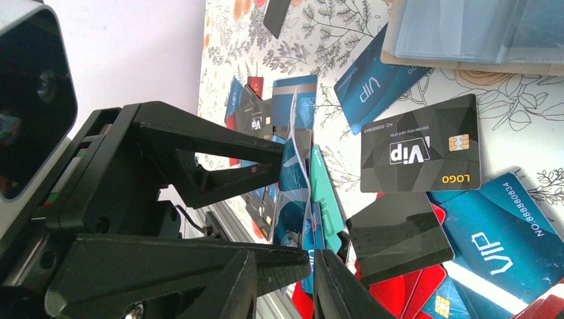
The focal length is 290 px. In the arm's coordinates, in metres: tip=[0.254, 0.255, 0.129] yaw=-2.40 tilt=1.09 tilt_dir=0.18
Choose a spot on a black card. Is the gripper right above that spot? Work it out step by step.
Black card: pixel (420, 146)
Going straight down, the gripper lands at: (474, 228)
Gap right in the picture ≈ -0.031 m
Gap up in the picture ≈ 0.047 m
Picture right, in the arm's axes = (cos(yaw), sin(yaw)) = (cos(-2.40), sin(-2.40)) = (-0.737, -0.675)
Picture up, in the arm's axes = (-sin(yaw), cos(yaw)) = (0.675, -0.737)
Move = gap right * picture right + gap up * picture up = -0.031 * (-0.737, -0.675) + 0.047 * (0.675, -0.737) = (0.055, -0.014) m
New position = tip + move = (0.254, 0.255) + (0.055, -0.014) = (0.309, 0.241) m
Length of the move = sqrt(0.055^2 + (-0.014)^2) = 0.057 m
Lined up (within 0.02 m)? 0.057 >= 0.02, so no
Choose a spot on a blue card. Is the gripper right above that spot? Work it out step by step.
Blue card: pixel (374, 82)
Going straight down, the gripper lands at: (474, 228)
Gap right in the picture ≈ -0.067 m
Gap up in the picture ≈ 0.100 m
Picture right, in the arm's axes = (cos(yaw), sin(yaw)) = (cos(-2.40), sin(-2.40)) = (-0.737, -0.675)
Picture up, in the arm's axes = (-sin(yaw), cos(yaw)) = (0.675, -0.737)
Move = gap right * picture right + gap up * picture up = -0.067 * (-0.737, -0.675) + 0.100 * (0.675, -0.737) = (0.117, -0.028) m
New position = tip + move = (0.254, 0.255) + (0.117, -0.028) = (0.371, 0.227) m
Length of the move = sqrt(0.117^2 + (-0.028)^2) = 0.120 m
Lined up (within 0.02 m)? 0.120 >= 0.02, so no
